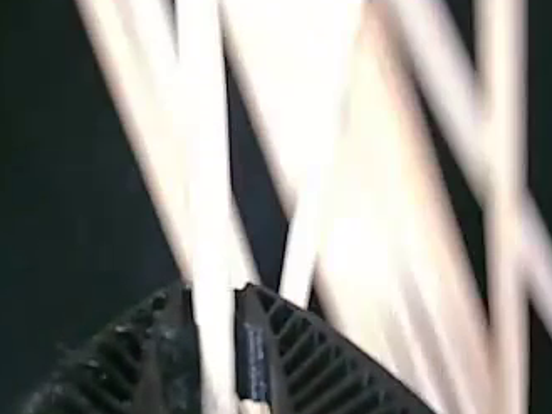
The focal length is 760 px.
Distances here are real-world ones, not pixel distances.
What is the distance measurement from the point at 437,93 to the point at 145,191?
2.61 inches

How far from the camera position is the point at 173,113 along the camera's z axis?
0.515ft

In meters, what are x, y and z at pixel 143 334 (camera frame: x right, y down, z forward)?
(-0.020, 0.020, 0.117)

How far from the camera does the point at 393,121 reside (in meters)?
0.165

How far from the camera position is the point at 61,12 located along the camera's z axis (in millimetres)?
149

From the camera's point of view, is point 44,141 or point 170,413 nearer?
point 170,413

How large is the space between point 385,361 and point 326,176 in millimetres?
46

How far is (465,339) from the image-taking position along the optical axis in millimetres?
178

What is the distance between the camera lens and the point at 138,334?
0.117m

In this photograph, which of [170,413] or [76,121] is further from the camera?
[76,121]

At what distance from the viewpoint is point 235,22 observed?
0.155m

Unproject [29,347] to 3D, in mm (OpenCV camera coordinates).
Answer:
(-52, 30, 161)

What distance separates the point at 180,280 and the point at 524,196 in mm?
80

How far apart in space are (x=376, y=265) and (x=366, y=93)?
39 millimetres

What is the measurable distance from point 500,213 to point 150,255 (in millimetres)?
79

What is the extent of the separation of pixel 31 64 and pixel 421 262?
94 millimetres

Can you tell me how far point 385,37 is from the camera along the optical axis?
16.1cm

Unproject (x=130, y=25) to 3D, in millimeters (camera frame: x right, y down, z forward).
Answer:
(-29, -36, 152)

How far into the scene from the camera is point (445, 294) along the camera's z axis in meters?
0.175

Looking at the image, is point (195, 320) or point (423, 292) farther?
point (423, 292)

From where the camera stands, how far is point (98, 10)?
15.0cm
